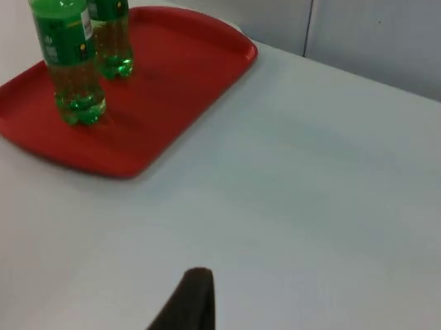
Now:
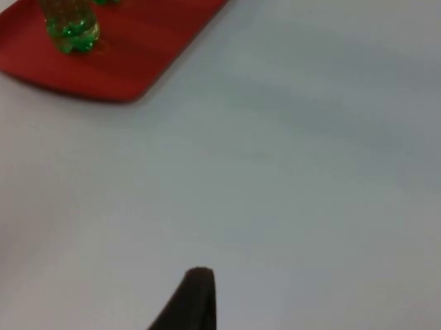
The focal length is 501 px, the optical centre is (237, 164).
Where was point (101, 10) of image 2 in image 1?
[110, 85]
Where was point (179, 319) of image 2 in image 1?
on the gripper
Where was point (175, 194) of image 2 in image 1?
[165, 279]
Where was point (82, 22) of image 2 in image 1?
[89, 97]
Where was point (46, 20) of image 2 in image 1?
[55, 92]
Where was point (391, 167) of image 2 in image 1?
[380, 267]
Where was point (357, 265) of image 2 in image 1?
out of view
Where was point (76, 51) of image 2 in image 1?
[81, 124]
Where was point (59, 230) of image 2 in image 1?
[45, 309]
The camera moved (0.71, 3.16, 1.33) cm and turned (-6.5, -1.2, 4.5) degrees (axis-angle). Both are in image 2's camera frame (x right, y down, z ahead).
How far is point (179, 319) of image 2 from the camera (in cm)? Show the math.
Same point in image 1: it moves with the camera, so can't triangulate
Depth by eye ≈ 8.9 cm
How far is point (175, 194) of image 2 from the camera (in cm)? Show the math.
Same point in image 1: (165, 279)
Lens distortion: small
With the camera's turn undone = (165, 279) rotated by (6.5, 1.2, -4.5) degrees = (184, 225)
Parallax in y = 225 - 194 = 31 px
Pixels from centre = 225 - 164 = 61 px
Depth = (focal length × move down - pixels from centre × move ahead) / parallax = (501 × 3.16 - 61 × 1.33) / 31 = (1583.16 - 81.13) / 31 = 1502.03 / 31 = 48.5 cm
